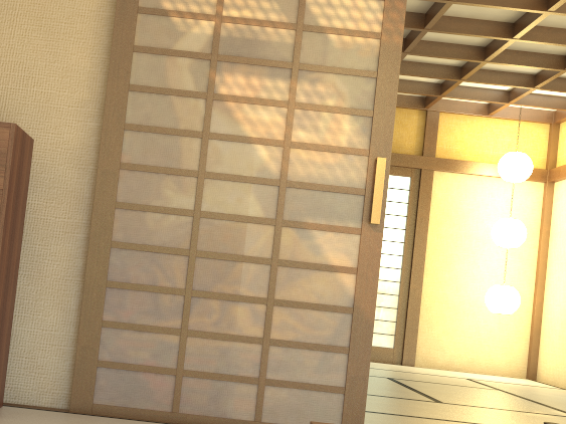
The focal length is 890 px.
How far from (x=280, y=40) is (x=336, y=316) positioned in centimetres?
129

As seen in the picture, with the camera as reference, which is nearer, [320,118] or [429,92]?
[320,118]

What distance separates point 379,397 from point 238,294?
2485mm

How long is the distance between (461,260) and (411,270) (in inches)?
23.3

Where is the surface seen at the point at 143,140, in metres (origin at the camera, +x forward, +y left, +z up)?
(4.04, 0.64, 0.33)

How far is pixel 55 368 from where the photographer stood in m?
4.01

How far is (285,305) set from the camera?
4.03 meters

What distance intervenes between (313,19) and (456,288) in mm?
6583

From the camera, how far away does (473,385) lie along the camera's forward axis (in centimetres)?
829

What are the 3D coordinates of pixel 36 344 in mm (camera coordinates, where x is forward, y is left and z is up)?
(4009, 1134, -609)

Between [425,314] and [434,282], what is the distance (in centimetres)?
38

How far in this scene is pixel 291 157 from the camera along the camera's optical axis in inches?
161

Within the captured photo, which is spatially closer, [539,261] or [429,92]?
[429,92]

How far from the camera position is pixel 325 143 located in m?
4.11

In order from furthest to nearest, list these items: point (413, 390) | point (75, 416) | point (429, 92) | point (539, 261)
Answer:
point (539, 261), point (429, 92), point (413, 390), point (75, 416)

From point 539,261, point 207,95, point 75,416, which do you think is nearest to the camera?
point 75,416

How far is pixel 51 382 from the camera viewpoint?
13.1ft

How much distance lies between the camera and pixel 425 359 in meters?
10.1

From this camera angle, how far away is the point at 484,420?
18.1 feet

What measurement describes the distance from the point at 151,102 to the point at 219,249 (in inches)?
29.1

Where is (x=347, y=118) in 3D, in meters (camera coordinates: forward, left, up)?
(4.13, -0.29, 0.43)

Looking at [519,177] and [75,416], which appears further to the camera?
[519,177]

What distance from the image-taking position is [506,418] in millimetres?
5784
